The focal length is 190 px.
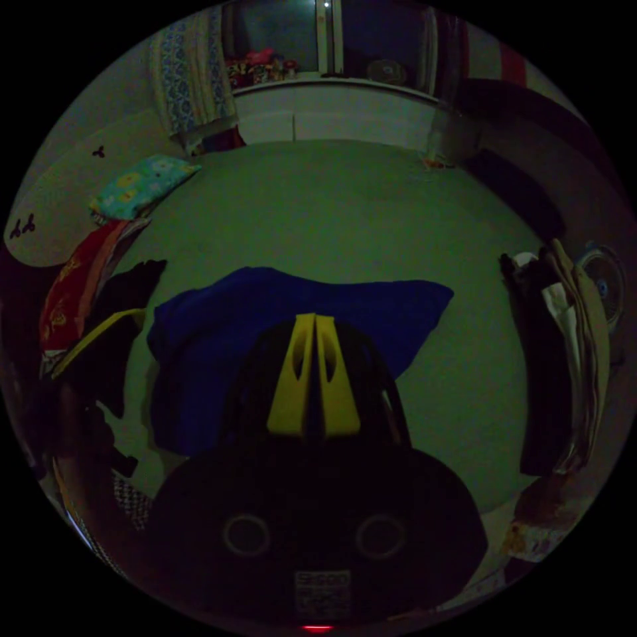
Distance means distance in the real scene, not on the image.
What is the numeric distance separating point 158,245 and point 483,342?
0.737m

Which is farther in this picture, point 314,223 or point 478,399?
point 314,223

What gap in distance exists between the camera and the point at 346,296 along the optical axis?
25.6 cm

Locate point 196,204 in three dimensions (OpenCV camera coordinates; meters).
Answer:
(-0.396, -0.376, 0.447)

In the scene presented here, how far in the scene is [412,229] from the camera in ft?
1.116

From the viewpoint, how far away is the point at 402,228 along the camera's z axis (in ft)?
1.114

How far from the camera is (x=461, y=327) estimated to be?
0.239m

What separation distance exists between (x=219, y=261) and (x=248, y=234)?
83 millimetres

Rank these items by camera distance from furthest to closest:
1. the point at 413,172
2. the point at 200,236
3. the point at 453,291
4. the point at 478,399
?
the point at 413,172 → the point at 200,236 → the point at 453,291 → the point at 478,399

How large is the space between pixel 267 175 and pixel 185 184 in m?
0.482

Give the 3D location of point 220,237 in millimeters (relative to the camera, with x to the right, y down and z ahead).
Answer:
(-210, -179, 339)

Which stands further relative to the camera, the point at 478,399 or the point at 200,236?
the point at 200,236

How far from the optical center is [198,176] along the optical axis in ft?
2.053

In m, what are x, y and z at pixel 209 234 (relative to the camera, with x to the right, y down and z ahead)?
(-0.249, -0.198, 0.349)

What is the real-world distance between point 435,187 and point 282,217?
21.81 inches

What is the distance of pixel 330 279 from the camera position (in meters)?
0.276

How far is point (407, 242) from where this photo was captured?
1.048 feet

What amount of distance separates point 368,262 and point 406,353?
0.158 m

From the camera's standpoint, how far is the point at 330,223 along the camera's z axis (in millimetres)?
343

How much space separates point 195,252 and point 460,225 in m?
0.633

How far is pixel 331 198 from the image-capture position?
0.399m

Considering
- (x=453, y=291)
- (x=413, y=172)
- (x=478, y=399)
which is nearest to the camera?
(x=478, y=399)
